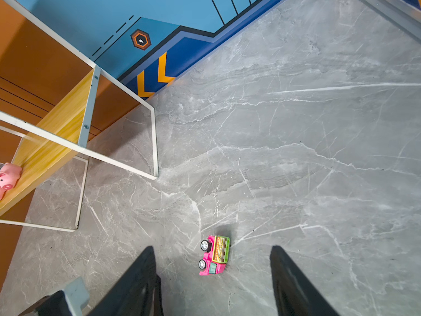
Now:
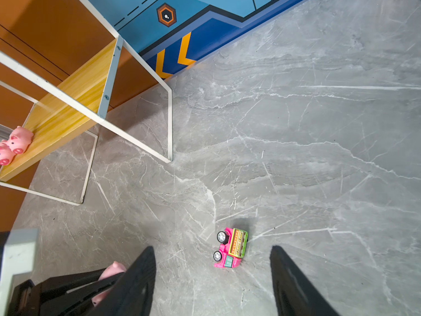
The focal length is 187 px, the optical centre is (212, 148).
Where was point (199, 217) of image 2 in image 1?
[186, 229]
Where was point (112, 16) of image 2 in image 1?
[89, 47]
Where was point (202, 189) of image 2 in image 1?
[187, 201]
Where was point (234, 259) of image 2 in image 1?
[217, 265]
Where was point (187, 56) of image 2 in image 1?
[166, 74]
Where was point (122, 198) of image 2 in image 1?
[115, 219]
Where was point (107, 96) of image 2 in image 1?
[87, 126]
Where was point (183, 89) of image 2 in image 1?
[164, 106]
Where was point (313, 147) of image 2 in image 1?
[282, 149]
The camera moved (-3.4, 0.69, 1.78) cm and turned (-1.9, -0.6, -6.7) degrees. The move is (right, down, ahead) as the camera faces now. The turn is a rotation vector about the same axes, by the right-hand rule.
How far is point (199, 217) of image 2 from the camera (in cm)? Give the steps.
Match in image 1: (186, 229)
Lens distortion: small, but non-square pixels can throw off triangulation
Estimated depth ≈ 30.3 cm
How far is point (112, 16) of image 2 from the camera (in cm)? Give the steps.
Match in image 1: (89, 47)
Lens distortion: small, but non-square pixels can throw off triangulation
Estimated depth ≈ 43.0 cm
